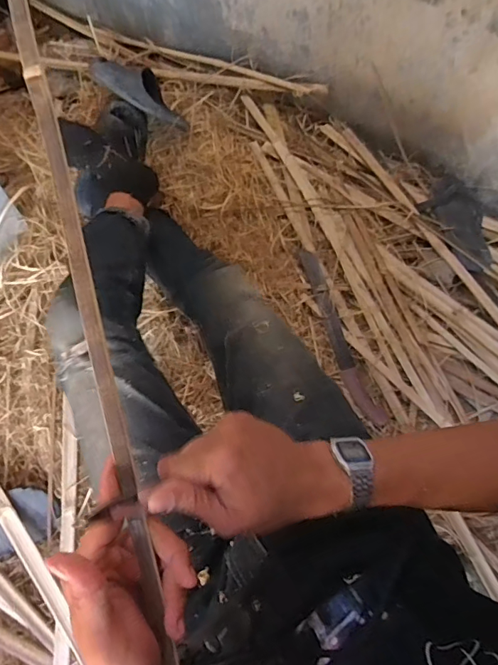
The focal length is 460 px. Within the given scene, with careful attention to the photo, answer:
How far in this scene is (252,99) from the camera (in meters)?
1.190

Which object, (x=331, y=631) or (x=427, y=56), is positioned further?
(x=427, y=56)

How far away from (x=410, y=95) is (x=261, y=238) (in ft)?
1.534

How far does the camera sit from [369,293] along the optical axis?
1.007 meters

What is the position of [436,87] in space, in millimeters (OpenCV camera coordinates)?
(407, -531, 999)

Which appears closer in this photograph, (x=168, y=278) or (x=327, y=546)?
(x=327, y=546)

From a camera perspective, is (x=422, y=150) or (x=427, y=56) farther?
(x=422, y=150)

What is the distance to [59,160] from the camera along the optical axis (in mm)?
328

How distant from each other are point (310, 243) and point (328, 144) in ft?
0.957

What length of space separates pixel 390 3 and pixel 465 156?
37.2cm

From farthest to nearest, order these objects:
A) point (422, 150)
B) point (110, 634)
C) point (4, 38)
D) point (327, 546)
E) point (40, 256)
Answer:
point (4, 38) > point (422, 150) > point (40, 256) > point (327, 546) > point (110, 634)

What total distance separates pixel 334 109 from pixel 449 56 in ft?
0.962

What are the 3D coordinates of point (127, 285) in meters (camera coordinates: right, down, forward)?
(-0.190, -0.073, 0.721)

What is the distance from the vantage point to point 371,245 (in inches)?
41.46

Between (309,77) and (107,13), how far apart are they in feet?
2.288

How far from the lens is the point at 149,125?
43.31 inches

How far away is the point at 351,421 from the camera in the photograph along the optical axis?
625 mm

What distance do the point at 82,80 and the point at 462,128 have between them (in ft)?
3.065

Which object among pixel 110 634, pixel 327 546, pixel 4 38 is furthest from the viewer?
pixel 4 38

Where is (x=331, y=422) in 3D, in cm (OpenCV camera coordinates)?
(10.9, 11.9, 60.8)

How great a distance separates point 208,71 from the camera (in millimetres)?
1193

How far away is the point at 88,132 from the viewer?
983mm

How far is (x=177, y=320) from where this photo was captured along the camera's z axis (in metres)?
0.993
